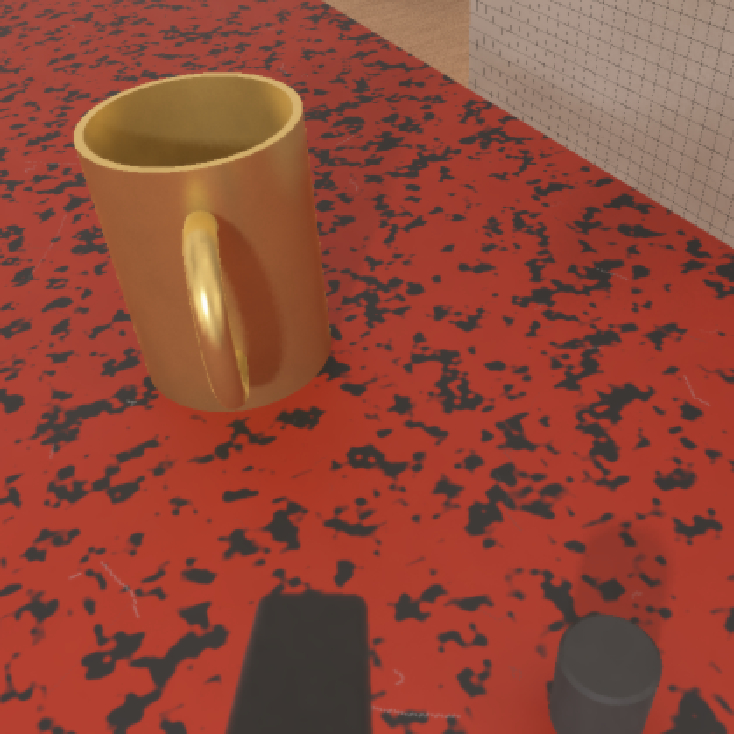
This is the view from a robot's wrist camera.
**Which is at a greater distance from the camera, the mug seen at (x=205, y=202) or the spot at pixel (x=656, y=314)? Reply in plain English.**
From the camera's viewpoint, the farther of the mug seen at (x=205, y=202) and the spot at pixel (x=656, y=314) is the spot at pixel (x=656, y=314).

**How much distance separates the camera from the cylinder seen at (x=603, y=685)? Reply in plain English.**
The distance from the camera to the cylinder seen at (x=603, y=685) is 7.2 in.

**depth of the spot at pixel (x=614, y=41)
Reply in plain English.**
The camera is separated from the spot at pixel (x=614, y=41) by 31.8 in.

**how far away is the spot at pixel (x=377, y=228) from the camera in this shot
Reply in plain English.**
Along the camera's viewing axis, the spot at pixel (x=377, y=228) is 15.5 in out.

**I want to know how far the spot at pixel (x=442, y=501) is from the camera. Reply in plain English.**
The z-distance from the camera to the spot at pixel (x=442, y=501) is 10.4 in.

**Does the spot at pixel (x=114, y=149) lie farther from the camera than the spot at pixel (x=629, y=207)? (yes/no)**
no

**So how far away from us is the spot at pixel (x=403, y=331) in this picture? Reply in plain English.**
The spot at pixel (x=403, y=331) lies at roughly 13.1 in from the camera.

